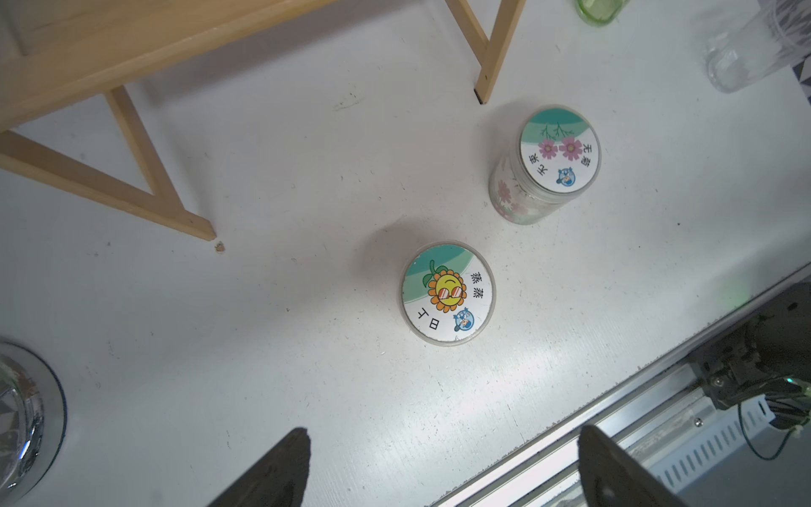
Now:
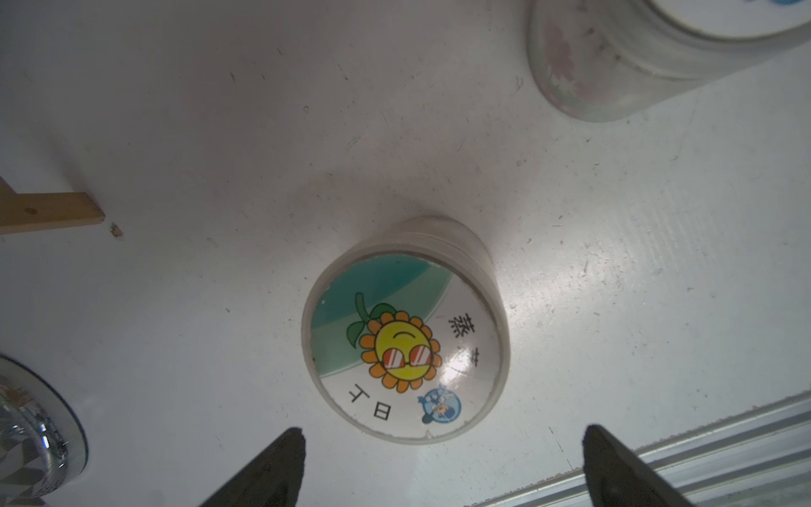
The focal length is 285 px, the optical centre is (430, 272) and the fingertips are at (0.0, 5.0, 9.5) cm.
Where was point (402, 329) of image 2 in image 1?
[449, 278]
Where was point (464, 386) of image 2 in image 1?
[476, 309]
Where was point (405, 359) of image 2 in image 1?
[449, 294]
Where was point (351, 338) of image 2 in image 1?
[424, 282]
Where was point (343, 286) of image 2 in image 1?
[425, 256]
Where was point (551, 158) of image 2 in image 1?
[500, 237]
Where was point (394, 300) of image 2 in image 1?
[447, 264]
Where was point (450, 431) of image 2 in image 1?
[468, 335]
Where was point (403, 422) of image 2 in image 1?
[444, 331]
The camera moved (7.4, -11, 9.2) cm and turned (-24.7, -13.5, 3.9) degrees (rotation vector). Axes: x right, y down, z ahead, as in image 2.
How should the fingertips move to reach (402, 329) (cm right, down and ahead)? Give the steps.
In image 1: (449, 278)
Lens distortion: small
With the camera's turn undone = (449, 278) rotated by (24.7, 13.5, -3.9) degrees = (521, 140)
Shift in y = 140 - 329 = -189 px
Pixels from centre = 140 - 272 = -132 px
Depth = (focal length × move down - pixels from centre × move ahead) / shift = (285 × (-11) - (-132) × 9.2) / (-189) = (-3135 - (-1214.4)) / (-189) = -1920.6 / (-189) = 10.2 cm
Right of the camera = (x - centre x) × depth / focal length = (402 - 430) × 10.2 / 285 = -1.0 cm
Down from the camera = (y - centre y) × depth / focal length = (329 - 272) × 10.2 / 285 = 2.0 cm
From the fingertips = (right, down, depth) - fingertips = (-1.0, 2.0, 10.2) - (0.0, 5.0, 9.5) = (-1.0, -3.0, 0.7) cm
Would the fingertips close on that exact spot? no
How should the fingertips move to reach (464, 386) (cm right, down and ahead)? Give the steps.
In image 1: (476, 309)
Lens distortion: small
With the camera's turn undone = (476, 309) rotated by (24.7, 13.5, -3.9) degrees = (552, 175)
Shift in y = 175 - 386 = -211 px
Pixels from centre = 175 - 272 = -97 px
Depth = (focal length × move down - pixels from centre × move ahead) / shift = (285 × (-11) - (-97) × 9.2) / (-211) = (-3135 - (-892.4)) / (-211) = -2242.6 / (-211) = 10.6 cm
Right of the camera ≈ 1.3 cm
Down from the camera ≈ 4.0 cm
From the fingertips = (right, down, depth) - fingertips = (1.3, 4.0, 10.6) - (0.0, 5.0, 9.5) = (1.3, -1.0, 1.1) cm
Would the fingertips close on that exact spot? no
